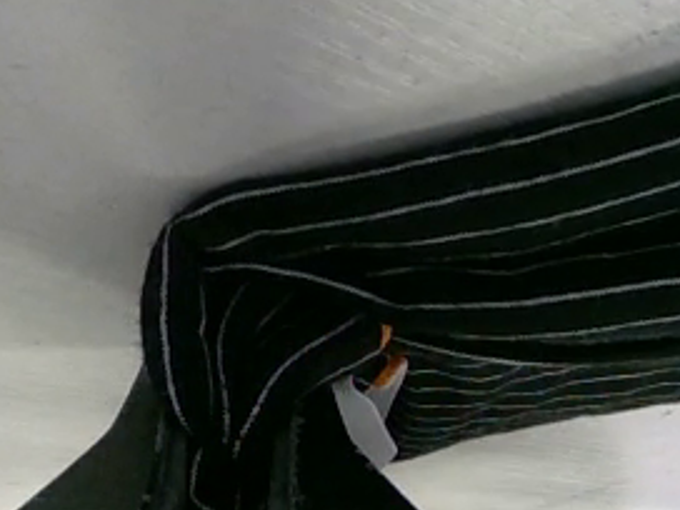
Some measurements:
What's the distance from my viewpoint to the surface at (121, 43)?
A) 5.9 cm B) 9.2 cm C) 2.5 cm D) 3.8 cm
=> B
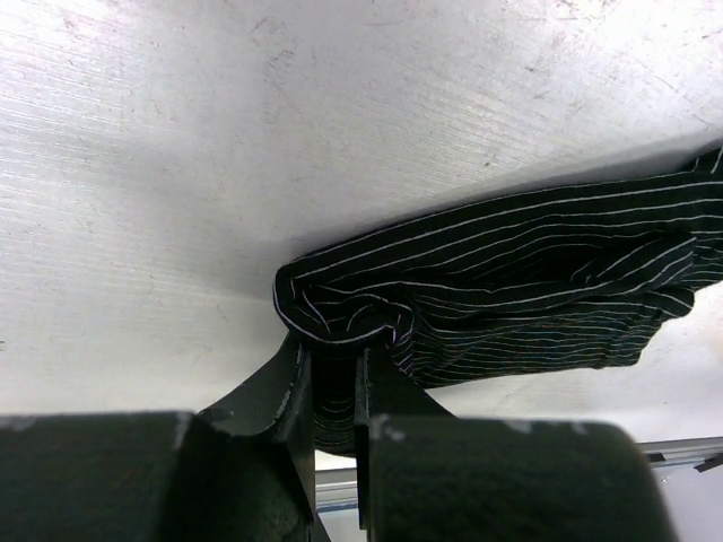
What's the distance from my viewpoint to the surface at (715, 374)?
A) 60.7 cm B) 33.2 cm C) 18.1 cm
=> B
